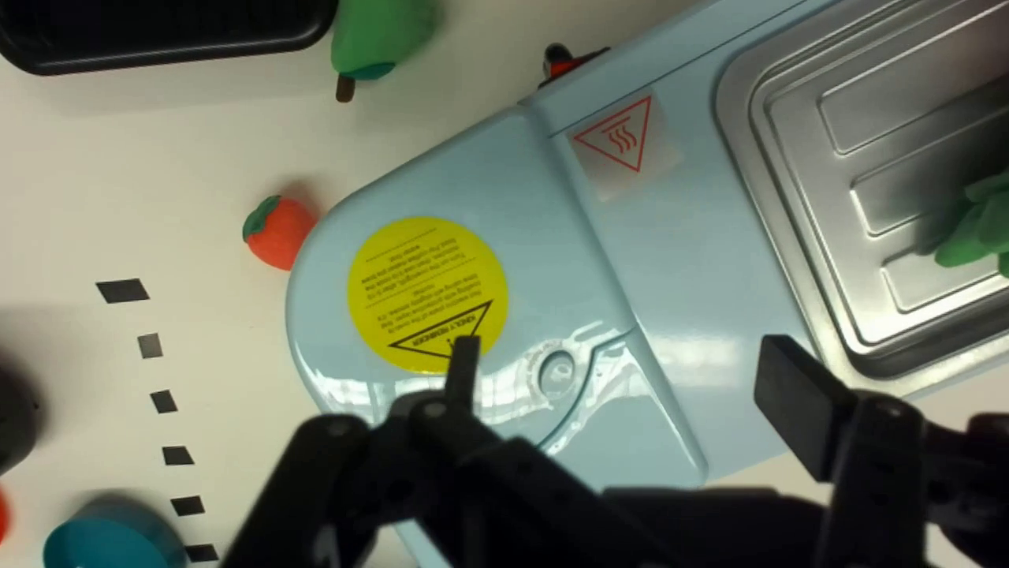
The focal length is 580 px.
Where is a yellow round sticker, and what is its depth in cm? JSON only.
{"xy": [430, 284], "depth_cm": 22.7}
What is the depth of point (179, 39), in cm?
38.6
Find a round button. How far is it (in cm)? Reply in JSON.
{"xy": [557, 374], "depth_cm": 23.3}
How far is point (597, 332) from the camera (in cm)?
22.8
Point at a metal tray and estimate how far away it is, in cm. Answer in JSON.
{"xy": [914, 181], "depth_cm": 21.8}
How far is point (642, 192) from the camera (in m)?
0.217
